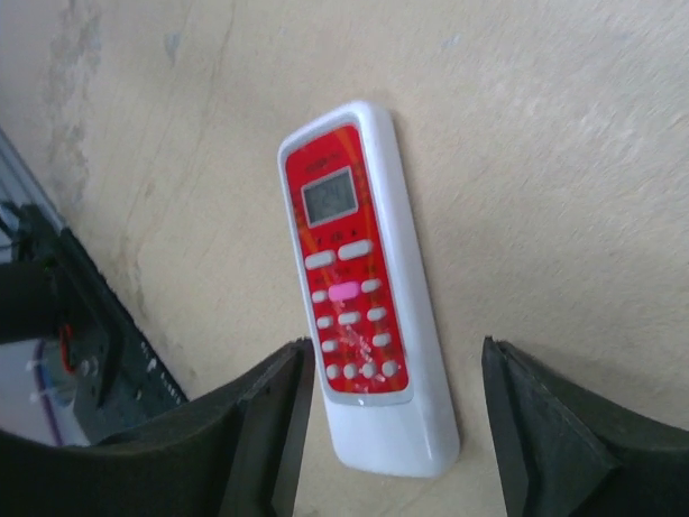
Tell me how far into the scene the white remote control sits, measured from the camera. Roughly 16.9 centimetres.
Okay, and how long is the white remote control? Best guess, 12.9 centimetres.
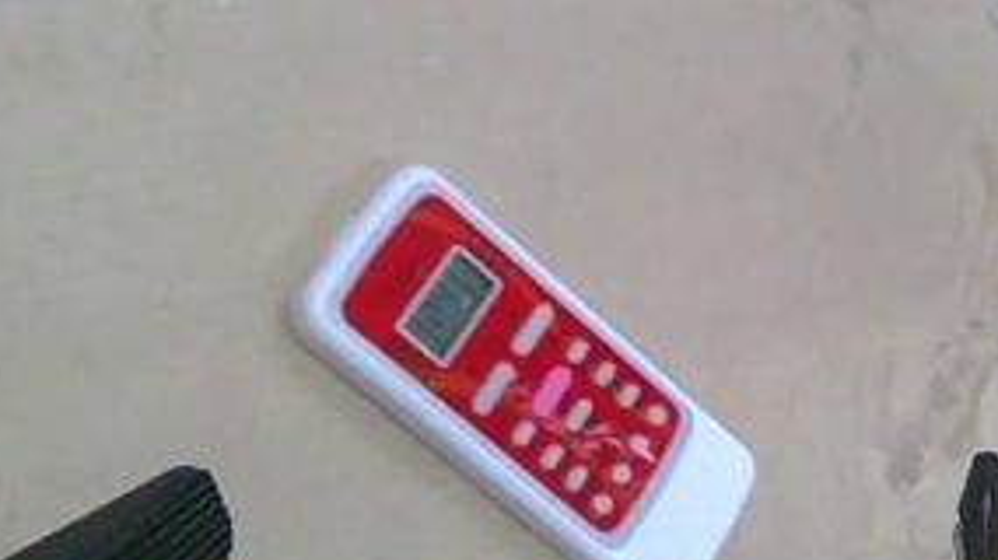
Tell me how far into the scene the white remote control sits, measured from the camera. Roughly 37.3 centimetres.
